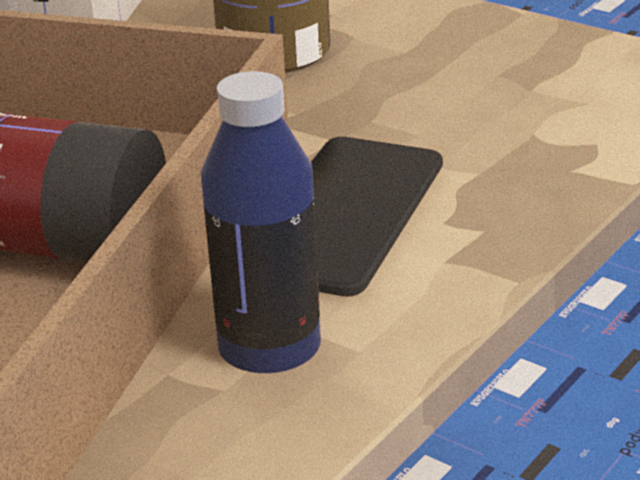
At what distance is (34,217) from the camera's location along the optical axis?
0.743 metres

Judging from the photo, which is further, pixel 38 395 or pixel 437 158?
pixel 437 158

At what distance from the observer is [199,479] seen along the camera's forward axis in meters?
0.632

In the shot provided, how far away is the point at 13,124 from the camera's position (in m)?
0.762

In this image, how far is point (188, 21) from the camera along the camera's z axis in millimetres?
1068

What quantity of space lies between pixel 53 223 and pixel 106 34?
188 millimetres

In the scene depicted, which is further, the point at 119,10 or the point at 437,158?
the point at 119,10

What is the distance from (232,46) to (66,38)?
0.372 feet

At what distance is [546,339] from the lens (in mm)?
1734

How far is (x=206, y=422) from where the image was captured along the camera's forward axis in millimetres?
666

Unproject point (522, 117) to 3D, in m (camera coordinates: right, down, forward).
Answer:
(0.132, -0.080, 0.913)

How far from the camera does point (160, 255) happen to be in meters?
0.712

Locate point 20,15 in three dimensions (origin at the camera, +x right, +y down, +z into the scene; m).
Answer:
(-0.192, -0.144, 0.899)

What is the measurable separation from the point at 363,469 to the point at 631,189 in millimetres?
282

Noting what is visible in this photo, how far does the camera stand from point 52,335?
605 millimetres

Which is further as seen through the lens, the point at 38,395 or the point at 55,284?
the point at 55,284

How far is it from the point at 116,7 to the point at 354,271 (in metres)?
0.389
